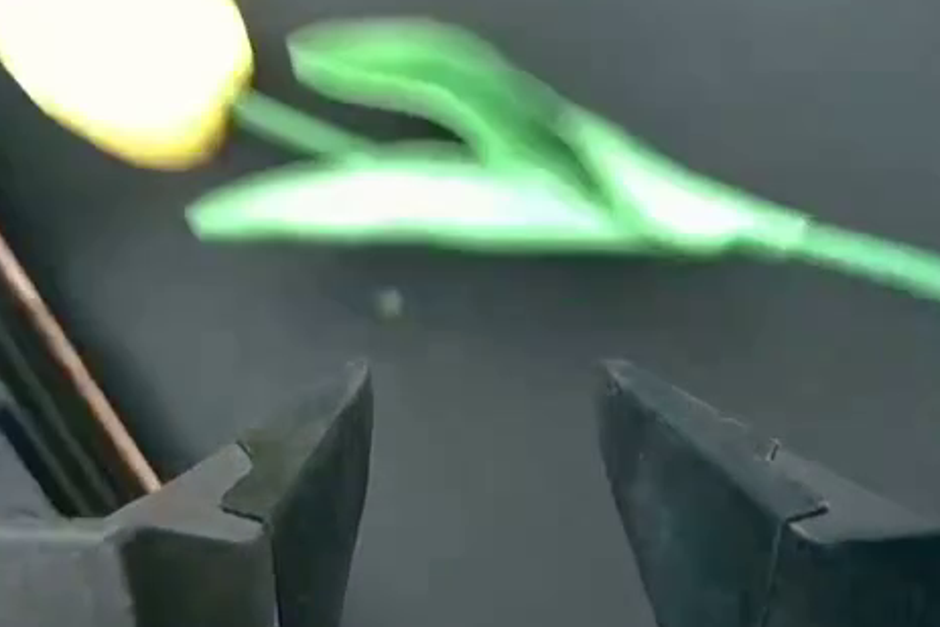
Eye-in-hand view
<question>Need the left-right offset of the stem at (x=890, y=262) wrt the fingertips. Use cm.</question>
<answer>About 8.6 cm right.</answer>
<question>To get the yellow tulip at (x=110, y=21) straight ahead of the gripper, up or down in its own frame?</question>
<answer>It's up.</answer>
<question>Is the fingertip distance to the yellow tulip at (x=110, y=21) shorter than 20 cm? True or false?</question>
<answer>true</answer>
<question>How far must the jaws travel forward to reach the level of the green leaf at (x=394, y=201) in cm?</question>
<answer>3.8 cm in the pointing direction.</answer>
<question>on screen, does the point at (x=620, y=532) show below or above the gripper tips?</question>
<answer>The point at (x=620, y=532) appears below the gripper tips in the picture.</answer>
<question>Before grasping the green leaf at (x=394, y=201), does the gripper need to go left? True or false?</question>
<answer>true</answer>
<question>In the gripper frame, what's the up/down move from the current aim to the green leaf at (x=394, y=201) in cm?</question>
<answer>Should be 2.4 cm up.</answer>
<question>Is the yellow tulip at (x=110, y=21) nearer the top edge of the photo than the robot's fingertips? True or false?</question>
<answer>True.</answer>
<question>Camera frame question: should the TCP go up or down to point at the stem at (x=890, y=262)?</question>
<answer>It's up.</answer>
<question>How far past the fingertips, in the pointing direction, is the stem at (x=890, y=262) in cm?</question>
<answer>It's 3.4 cm.</answer>
